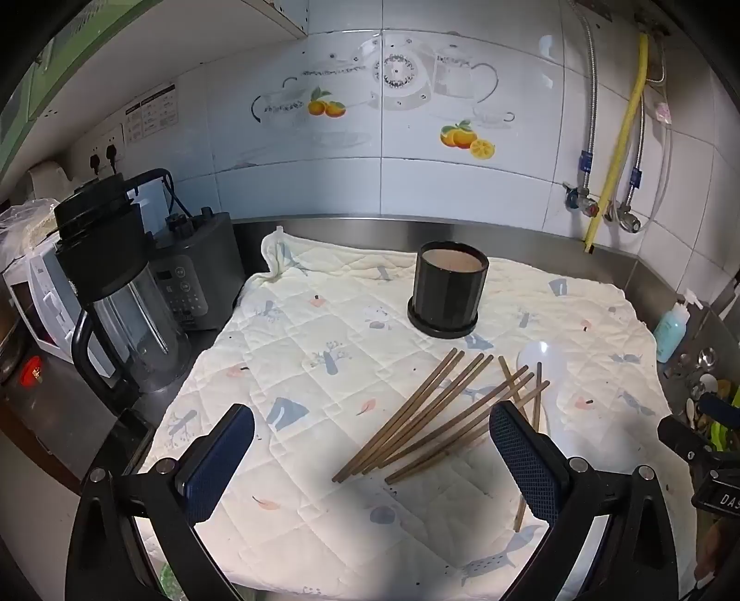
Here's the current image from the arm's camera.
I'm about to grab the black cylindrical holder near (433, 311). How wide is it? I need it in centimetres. 9.5 cm.
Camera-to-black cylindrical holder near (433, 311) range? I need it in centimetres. 39.3 cm.
